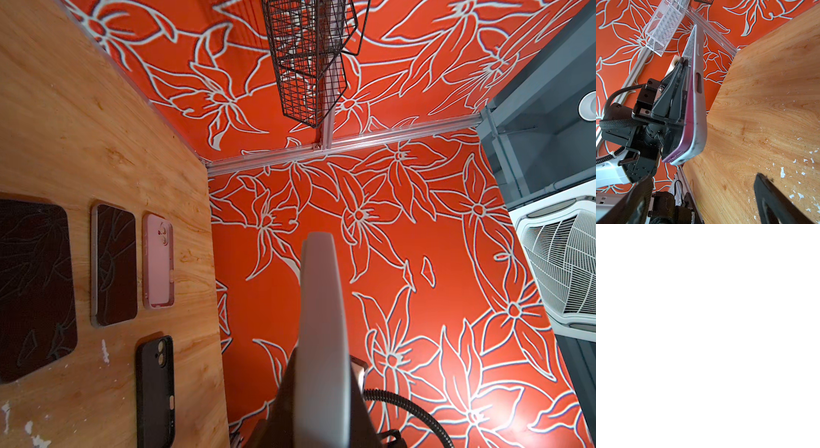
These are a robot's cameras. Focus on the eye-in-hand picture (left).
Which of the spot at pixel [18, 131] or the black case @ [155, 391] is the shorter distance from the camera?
The spot at pixel [18, 131] is in front.
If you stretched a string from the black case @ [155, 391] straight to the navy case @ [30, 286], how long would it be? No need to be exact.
Straight line: 234 mm.
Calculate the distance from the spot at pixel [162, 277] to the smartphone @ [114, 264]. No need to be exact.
Close to 110 mm.
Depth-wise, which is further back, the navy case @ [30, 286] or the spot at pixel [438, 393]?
The spot at pixel [438, 393] is farther.
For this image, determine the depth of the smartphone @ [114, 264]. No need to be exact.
Somewhere near 357 mm.
